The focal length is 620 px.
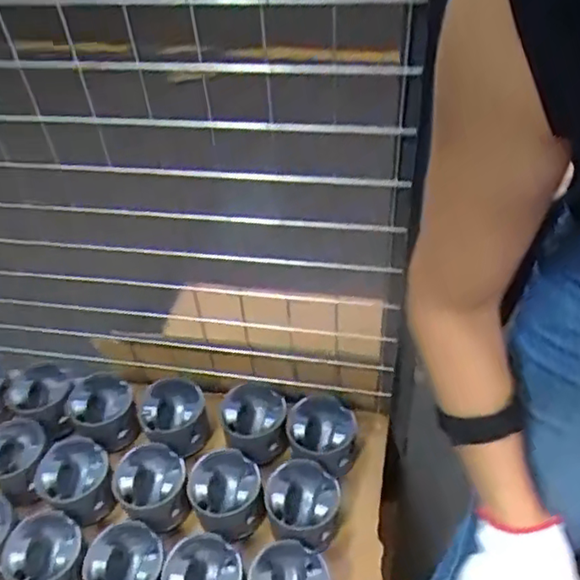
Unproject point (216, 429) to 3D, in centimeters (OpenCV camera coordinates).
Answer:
(-10.7, 20.3, 90.1)

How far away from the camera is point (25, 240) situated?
31.18 inches

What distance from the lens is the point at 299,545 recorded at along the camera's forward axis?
71.5 centimetres

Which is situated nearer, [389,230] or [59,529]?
[389,230]

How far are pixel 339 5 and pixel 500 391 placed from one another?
33.4 centimetres

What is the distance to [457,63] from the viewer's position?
30.0 cm

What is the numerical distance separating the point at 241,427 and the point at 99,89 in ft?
1.55

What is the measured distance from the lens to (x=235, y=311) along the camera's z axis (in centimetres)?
81.8

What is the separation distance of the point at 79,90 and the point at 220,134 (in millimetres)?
154

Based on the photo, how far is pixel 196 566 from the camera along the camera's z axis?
71.3 centimetres

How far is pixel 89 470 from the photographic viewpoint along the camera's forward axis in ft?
2.60

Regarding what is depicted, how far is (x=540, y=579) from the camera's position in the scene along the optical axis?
50.2cm

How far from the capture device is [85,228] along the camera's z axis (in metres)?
0.75

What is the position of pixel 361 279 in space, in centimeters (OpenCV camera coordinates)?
(8.4, -1.2, 73.2)

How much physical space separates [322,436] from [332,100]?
18.12 inches

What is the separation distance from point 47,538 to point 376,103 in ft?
2.06

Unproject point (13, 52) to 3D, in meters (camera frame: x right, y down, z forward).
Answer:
(-0.259, -0.221, 0.586)

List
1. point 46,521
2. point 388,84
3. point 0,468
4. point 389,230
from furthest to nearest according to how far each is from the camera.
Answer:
point 0,468 > point 46,521 > point 389,230 > point 388,84

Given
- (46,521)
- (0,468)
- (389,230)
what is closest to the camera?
(389,230)

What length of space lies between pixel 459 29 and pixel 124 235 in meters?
0.54

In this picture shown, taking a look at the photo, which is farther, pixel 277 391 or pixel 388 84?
pixel 277 391

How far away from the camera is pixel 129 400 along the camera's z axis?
0.87 metres
